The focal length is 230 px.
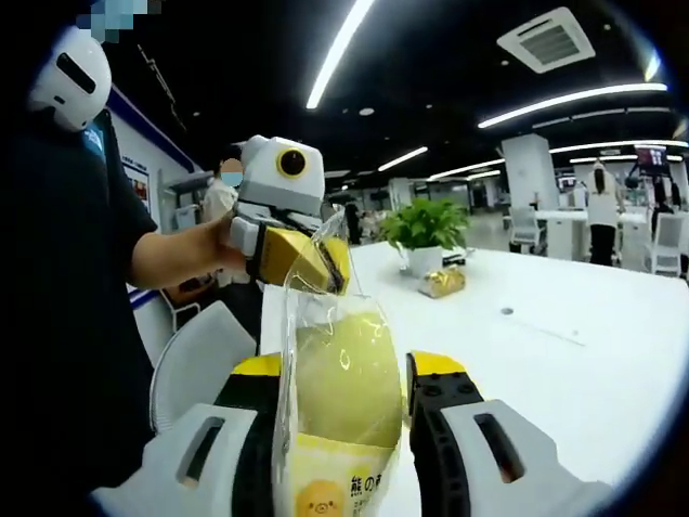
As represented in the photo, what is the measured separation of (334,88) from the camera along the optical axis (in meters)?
2.446

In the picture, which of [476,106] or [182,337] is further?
[476,106]

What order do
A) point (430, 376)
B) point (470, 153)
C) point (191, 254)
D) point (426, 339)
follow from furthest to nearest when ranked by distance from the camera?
point (470, 153) > point (426, 339) > point (191, 254) > point (430, 376)

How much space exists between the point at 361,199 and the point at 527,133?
4433mm

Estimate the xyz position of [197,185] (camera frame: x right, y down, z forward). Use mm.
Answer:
(-1760, -859, 2238)

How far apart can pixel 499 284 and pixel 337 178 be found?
4.941 meters

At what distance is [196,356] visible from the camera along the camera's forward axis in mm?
331

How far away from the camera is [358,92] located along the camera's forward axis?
2590 millimetres

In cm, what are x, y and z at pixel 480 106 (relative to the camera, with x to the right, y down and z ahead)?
(230.0, -256.6, 273.9)

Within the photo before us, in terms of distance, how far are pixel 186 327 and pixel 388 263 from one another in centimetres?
106.3

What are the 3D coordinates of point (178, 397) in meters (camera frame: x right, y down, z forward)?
(-0.240, 0.201, 0.219)

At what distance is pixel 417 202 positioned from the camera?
2.668 feet

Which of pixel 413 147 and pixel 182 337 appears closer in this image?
pixel 182 337

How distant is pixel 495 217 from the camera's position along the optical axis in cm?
418.1

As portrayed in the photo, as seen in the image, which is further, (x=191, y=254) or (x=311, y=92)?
(x=311, y=92)

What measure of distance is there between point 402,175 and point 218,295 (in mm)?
4853

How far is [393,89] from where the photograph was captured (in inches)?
99.50

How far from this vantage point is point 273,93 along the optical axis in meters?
2.310

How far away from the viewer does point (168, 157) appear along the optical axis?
225.4cm

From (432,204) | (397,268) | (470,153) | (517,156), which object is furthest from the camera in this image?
(470,153)

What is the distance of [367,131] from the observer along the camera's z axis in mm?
3777

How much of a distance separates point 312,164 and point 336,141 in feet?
14.535

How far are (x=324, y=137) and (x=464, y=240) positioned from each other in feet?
12.442
